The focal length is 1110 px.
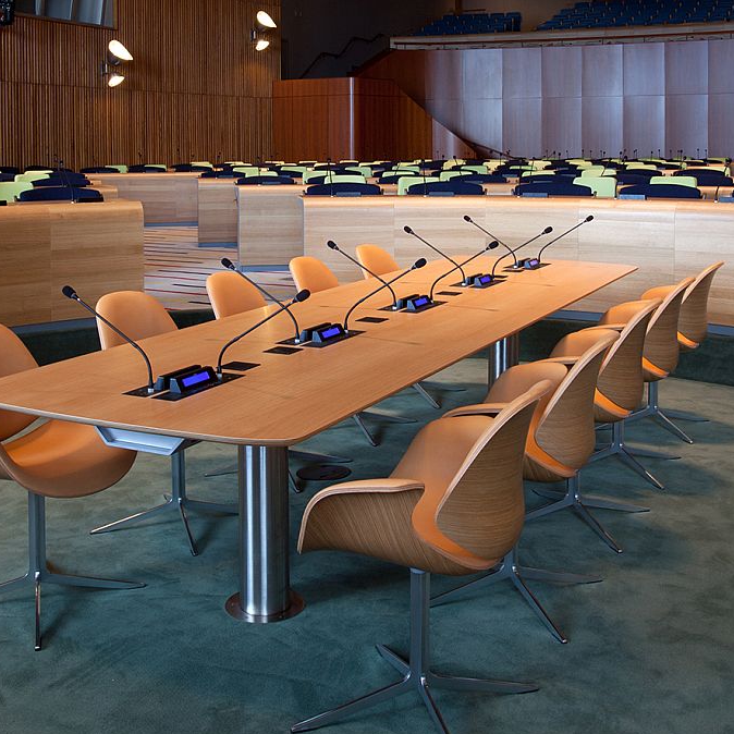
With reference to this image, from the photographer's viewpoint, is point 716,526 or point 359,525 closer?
point 359,525

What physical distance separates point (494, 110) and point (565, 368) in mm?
18609

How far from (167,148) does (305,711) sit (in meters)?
16.2

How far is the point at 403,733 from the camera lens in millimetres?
2671

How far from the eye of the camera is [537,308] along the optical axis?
458 cm

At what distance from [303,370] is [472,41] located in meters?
19.8

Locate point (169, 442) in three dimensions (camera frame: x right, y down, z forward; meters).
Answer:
(-0.51, 0.19, 2.84)

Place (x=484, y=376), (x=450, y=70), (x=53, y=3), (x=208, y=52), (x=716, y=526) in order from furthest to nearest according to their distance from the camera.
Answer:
(x=450, y=70) → (x=208, y=52) → (x=53, y=3) → (x=484, y=376) → (x=716, y=526)

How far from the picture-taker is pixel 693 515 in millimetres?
4256

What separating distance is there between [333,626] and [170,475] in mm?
1656

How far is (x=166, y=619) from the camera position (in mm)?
3289

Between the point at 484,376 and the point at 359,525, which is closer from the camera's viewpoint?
the point at 359,525

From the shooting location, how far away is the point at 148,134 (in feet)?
57.8

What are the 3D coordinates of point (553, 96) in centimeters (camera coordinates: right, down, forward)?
(356, -516, 2118)

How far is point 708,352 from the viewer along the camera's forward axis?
21.3 ft

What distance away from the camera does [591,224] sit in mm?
6995

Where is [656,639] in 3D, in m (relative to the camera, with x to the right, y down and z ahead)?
(0.81, 0.77, 3.19)

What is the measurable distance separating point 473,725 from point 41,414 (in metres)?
1.31

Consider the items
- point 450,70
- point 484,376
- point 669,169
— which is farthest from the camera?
point 450,70

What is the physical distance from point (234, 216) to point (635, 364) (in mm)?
8293

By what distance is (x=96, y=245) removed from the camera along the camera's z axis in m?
6.70

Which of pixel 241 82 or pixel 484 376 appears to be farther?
pixel 241 82

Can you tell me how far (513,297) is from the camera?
4.91m
